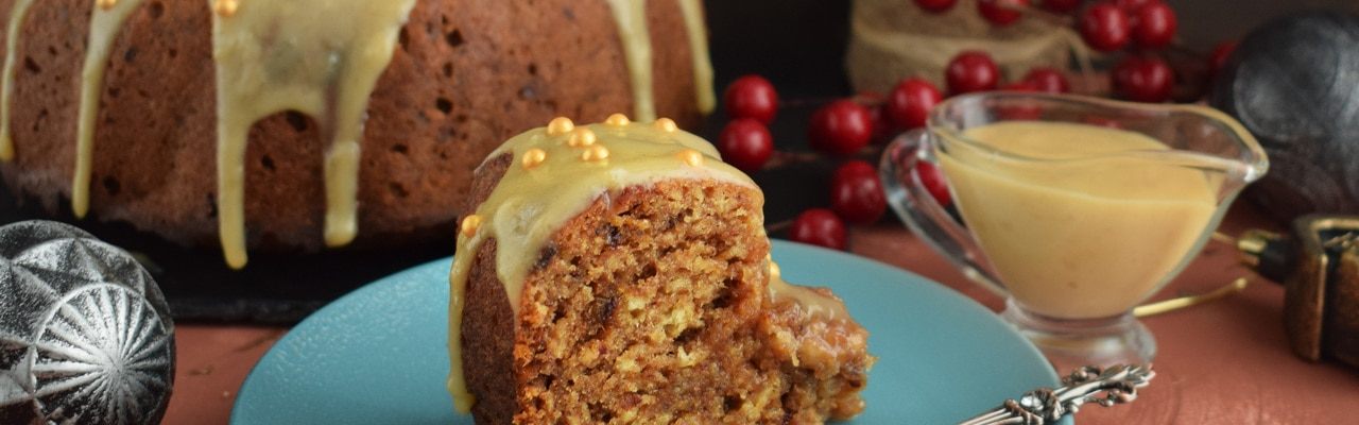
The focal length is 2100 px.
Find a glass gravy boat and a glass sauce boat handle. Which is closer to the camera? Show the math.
Glass gravy boat: at (1071, 207), depth ≈ 59.9 cm
Glass sauce boat handle: at (930, 207), depth ≈ 66.6 cm
Comparison: 59.9 < 66.6
Answer: glass gravy boat
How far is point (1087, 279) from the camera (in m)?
0.609
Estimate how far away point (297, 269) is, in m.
0.647
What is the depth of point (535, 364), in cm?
51.1
